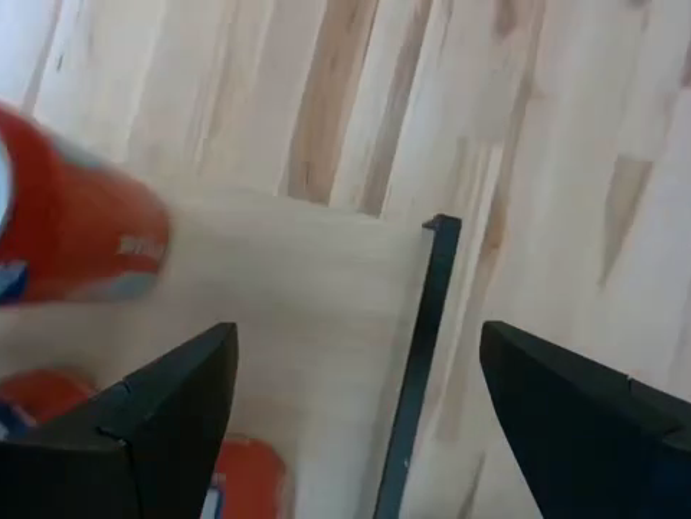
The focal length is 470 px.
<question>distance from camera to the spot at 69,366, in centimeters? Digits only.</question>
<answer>23.4</answer>
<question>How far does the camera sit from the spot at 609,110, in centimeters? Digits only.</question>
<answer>40.6</answer>
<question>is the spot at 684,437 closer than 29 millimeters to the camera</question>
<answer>No.</answer>
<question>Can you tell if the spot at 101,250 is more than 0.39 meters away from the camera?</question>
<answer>No.</answer>
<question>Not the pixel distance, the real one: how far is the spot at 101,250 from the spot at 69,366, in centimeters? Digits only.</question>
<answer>11.4</answer>
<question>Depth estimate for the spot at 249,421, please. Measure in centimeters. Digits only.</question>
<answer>23.8</answer>
